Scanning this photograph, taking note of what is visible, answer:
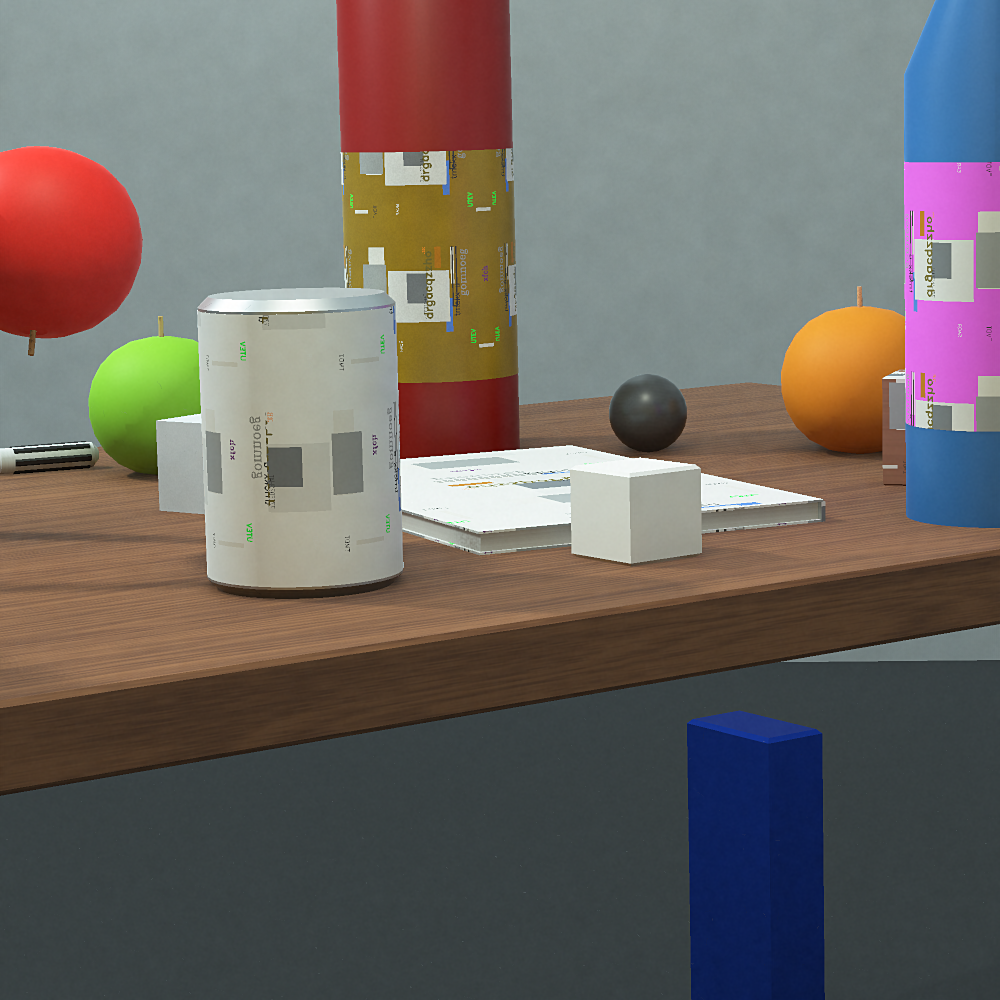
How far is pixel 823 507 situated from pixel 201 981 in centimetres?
193.9

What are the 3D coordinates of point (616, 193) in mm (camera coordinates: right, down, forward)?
(183, -482, 4595)

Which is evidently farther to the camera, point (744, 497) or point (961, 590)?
point (744, 497)

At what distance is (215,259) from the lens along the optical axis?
4654 mm

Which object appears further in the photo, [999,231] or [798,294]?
[798,294]

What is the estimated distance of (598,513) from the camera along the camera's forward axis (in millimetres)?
1141

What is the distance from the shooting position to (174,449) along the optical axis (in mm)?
1309

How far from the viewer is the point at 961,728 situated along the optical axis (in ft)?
13.67

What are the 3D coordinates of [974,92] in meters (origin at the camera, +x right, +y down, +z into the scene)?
(0.192, -0.165, 1.184)

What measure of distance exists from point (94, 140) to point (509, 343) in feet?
10.69

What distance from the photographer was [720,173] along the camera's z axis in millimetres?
4579

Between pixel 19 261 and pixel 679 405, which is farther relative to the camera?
pixel 679 405

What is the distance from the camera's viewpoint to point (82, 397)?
470.1 cm

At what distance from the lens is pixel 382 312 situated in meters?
1.08

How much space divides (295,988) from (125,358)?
1701mm

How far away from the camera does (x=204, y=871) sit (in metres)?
3.49

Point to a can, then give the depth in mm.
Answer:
(300, 441), 1064 mm

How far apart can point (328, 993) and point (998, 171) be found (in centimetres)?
196.2
